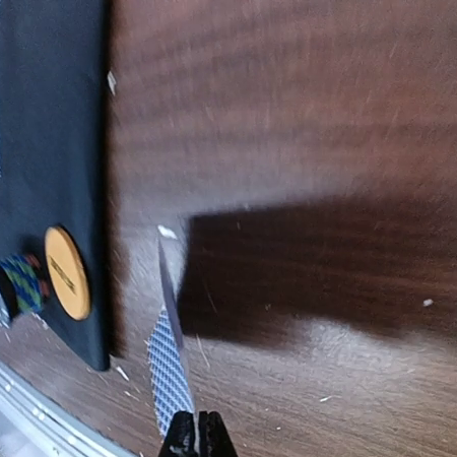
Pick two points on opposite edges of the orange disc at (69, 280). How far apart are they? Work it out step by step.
Actual size ≈ 5.0 cm
Edge pixels: (54, 226), (80, 320)
Apparent size = √((80 − 54)² + (320 − 226)²) = 98 px
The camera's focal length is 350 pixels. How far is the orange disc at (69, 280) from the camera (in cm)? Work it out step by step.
Depth = focal length × actual size ÷ apparent size = 350 × 5.0 ÷ 98 = 17.9 cm
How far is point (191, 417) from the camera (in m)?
0.085
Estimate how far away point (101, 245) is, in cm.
16.0
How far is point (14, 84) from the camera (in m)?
0.168
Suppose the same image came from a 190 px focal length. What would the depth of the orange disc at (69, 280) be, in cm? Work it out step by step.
Depth = focal length × actual size ÷ apparent size = 190 × 5.0 ÷ 98 = 9.7 cm
